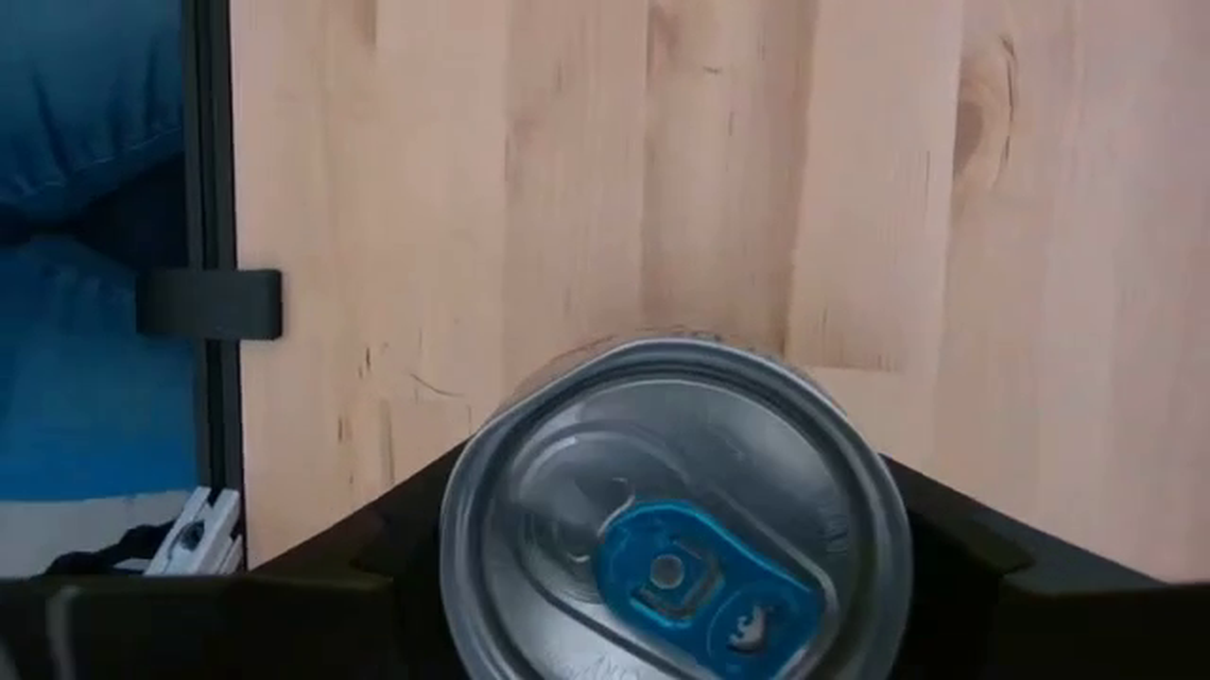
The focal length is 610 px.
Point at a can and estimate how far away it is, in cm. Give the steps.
Pixel: (677, 539)
Opposite edges: (443, 507), (902, 507)
Span in pixels = 902 - 443 = 459 px
True span: about 5.4 cm
Depth = focal length * true span / span in pixels = 610 * 5.4 / 459 = 7.2 cm
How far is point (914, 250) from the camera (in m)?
0.174
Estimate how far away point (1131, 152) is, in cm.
16.3
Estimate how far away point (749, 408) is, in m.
0.073
